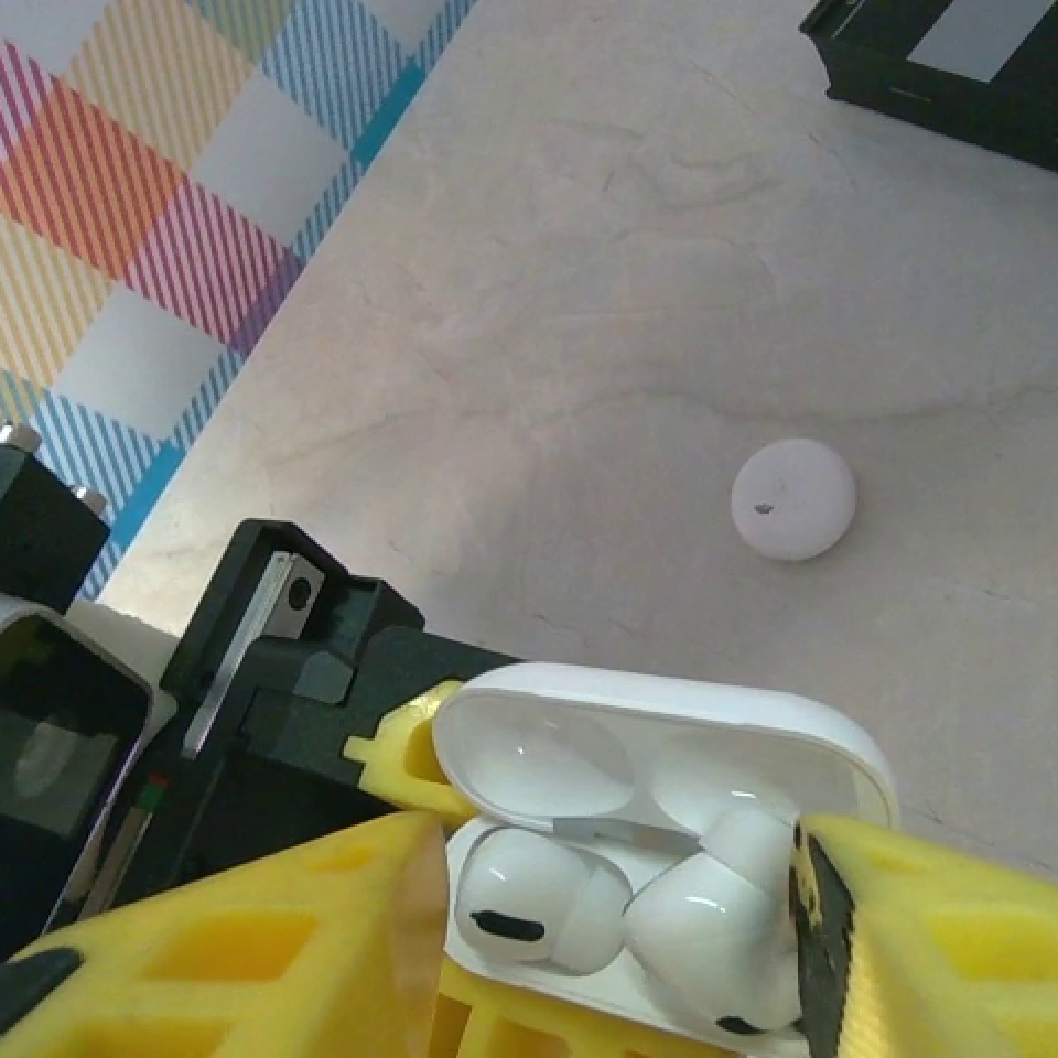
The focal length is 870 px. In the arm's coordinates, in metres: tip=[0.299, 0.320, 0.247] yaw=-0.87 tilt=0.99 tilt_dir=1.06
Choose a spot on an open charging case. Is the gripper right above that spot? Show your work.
Open charging case: pixel (571, 761)
Spot straight below the gripper: (667, 865)
Gap right in the image ≈ -0.010 m
Gap up in the image ≈ 0.013 m
Image right, in the arm's axes = (cos(yaw), sin(yaw)) = (cos(-0.87), sin(-0.87)) = (0.645, -0.764)
Image up, in the arm's axes = (-sin(yaw), cos(yaw)) = (0.764, 0.645)
Move = gap right × image right + gap up × image up = -0.010 × (0.645, -0.764) + 0.013 × (0.764, 0.645) = (0.003, 0.016) m
Target = tip + move = (0.299, 0.320) + (0.003, 0.016) = (0.302, 0.336) m
Length of the move = √(0.003² + 0.016²) = 0.016 m
Lined up (within 0.02 m)? 0.016 < 0.02, so yes
